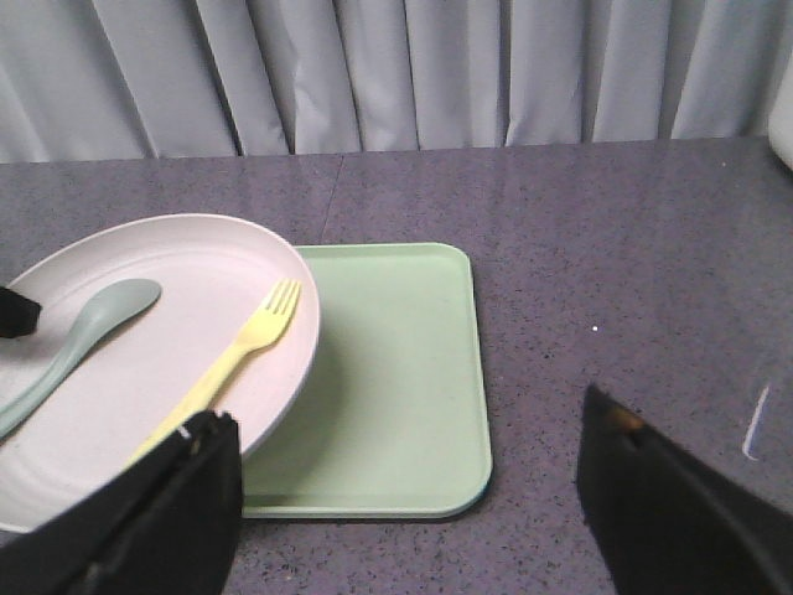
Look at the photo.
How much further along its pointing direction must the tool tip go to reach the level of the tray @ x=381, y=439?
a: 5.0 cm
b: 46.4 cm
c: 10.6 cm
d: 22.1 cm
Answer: d
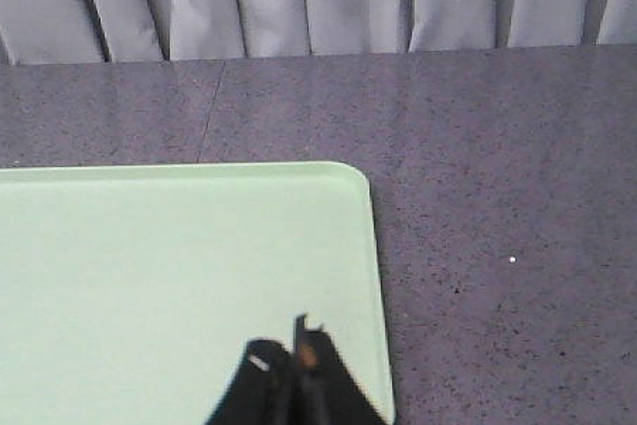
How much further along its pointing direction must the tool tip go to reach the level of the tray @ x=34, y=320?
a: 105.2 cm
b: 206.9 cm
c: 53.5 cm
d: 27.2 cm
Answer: d
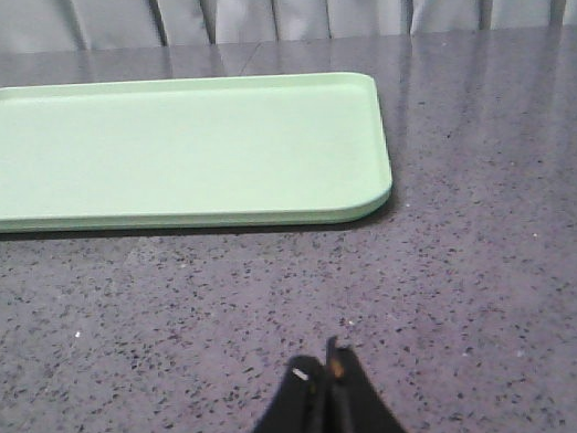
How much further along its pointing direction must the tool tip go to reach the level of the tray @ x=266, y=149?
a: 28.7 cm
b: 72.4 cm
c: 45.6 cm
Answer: a
